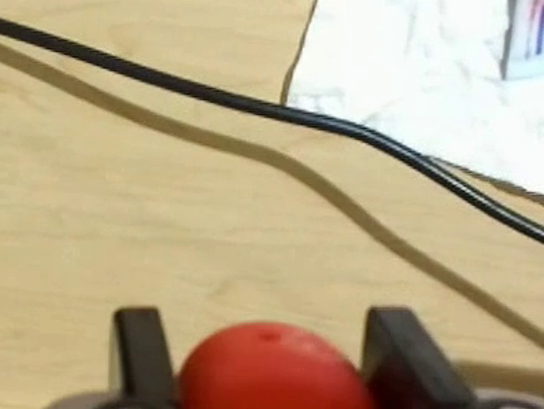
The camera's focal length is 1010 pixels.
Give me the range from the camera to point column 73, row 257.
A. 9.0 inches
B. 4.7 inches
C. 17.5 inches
C
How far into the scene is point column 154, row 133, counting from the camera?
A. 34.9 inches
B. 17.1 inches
B
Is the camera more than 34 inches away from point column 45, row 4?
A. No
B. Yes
A
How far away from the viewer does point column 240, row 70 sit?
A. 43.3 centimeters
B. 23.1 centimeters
A
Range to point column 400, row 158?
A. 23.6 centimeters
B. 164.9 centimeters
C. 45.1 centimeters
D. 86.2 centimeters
C
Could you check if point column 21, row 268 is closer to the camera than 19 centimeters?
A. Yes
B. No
B
